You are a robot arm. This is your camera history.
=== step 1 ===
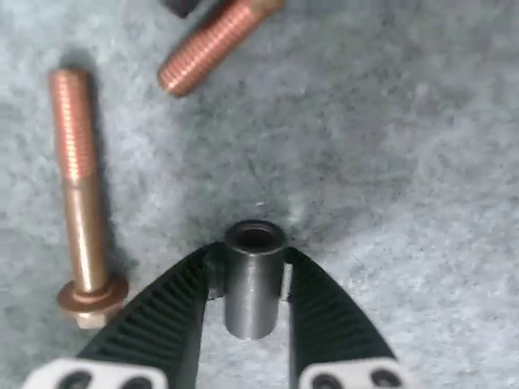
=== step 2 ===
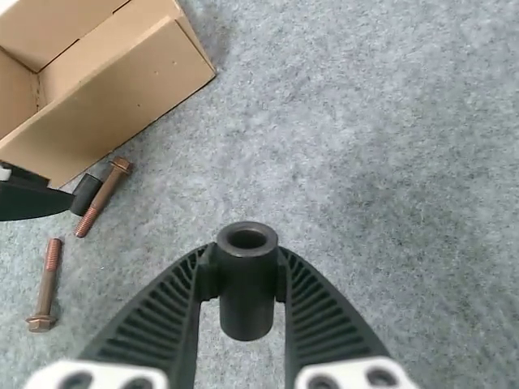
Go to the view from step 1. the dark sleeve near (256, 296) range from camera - 10.3cm
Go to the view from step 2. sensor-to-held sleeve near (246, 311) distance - 12.2cm
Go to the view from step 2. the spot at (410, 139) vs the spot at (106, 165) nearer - the spot at (410, 139)
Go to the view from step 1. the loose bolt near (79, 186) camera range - 9.7cm
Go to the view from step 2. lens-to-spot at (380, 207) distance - 22.8cm
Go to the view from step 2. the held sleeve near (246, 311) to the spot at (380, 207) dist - 13.5cm
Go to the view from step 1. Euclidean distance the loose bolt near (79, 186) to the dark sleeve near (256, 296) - 5.6cm
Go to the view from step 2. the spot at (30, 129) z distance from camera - 28.1cm
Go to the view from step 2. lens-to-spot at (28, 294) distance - 30.6cm
